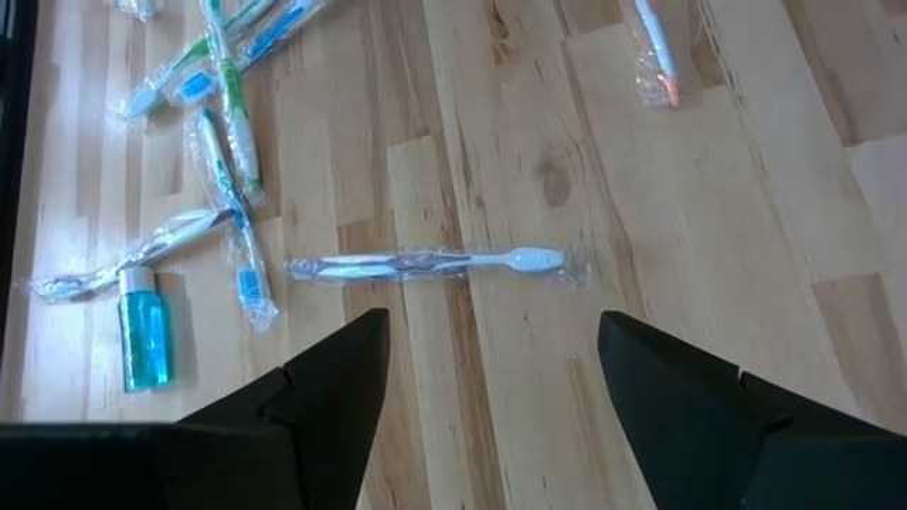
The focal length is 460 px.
- the wrapped toothbrush seen at [424, 265] offset from gripper (L/R): 3.1 centimeters left
- the wrapped toothbrush seen at [424, 265] ahead of fingertips along the gripper's axis: 18.2 centimeters
